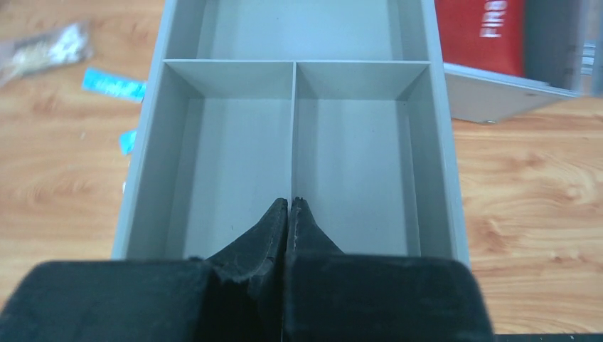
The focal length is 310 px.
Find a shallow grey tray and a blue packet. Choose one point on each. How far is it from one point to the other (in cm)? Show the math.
Shallow grey tray: pixel (296, 103), depth ≈ 15.3 cm
Blue packet: pixel (101, 82), depth ≈ 36.2 cm
Difference in the image plane ≈ 24.5 cm
Depth difference = 36.2 - 15.3 = 20.9 cm
Total distance = √(difference in the image plane² + depth difference²) = √(24.5² + 20.9²) = 32.2 cm
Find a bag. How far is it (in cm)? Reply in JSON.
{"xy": [480, 24], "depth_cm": 30.5}
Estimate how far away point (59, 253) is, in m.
0.348
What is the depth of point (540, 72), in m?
0.290
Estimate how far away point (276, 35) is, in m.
0.184
